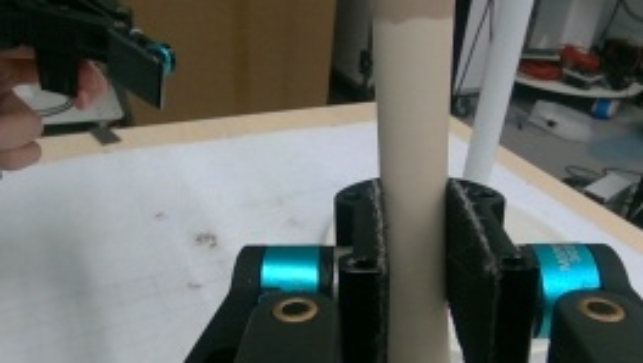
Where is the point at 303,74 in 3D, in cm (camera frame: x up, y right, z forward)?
(41.1, -6.6, 207.3)

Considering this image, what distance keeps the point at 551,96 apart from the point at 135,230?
2.84m

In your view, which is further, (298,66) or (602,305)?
(298,66)

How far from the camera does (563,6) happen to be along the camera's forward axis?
2.94m

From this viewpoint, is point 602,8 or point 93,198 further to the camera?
point 602,8

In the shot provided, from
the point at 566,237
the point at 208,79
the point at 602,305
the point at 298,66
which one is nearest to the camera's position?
the point at 602,305

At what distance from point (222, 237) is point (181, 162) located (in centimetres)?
13.4

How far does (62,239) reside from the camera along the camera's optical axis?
406 millimetres

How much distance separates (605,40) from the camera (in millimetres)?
3177

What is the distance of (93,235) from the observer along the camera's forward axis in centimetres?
41.4

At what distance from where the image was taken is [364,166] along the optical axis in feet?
1.80

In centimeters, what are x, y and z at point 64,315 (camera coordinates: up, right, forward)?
(-8.4, -16.0, 33.8)

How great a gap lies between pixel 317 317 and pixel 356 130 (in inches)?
22.55

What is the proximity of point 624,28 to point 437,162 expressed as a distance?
3.69 metres

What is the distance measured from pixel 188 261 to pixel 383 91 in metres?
0.33

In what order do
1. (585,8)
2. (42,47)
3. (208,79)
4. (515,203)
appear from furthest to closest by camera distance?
(585,8)
(208,79)
(515,203)
(42,47)

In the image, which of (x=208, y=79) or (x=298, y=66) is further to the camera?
(x=298, y=66)

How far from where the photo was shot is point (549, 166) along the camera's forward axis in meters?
2.21

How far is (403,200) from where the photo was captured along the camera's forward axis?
3.45 inches

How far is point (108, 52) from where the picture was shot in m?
0.25

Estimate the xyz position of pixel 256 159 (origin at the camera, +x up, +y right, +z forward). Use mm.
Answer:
(22, -64, 544)

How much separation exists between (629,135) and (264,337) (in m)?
3.01

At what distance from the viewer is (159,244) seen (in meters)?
0.41
